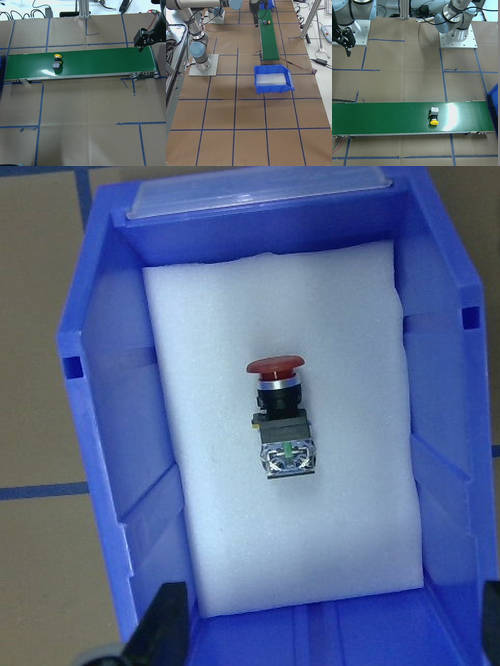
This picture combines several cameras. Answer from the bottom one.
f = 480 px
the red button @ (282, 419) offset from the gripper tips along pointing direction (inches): 6.1
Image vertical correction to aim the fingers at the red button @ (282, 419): up
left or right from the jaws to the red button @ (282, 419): left
